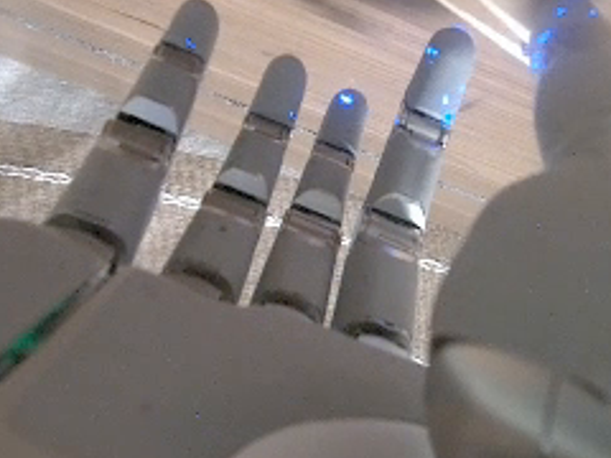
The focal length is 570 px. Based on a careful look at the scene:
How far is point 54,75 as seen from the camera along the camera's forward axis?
624 millimetres

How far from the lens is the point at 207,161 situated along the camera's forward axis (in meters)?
0.667

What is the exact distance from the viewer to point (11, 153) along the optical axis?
0.660m

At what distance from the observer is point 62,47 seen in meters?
0.443

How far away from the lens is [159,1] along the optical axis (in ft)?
0.823

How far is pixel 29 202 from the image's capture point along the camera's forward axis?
0.657m

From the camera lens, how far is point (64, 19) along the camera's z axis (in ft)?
1.161
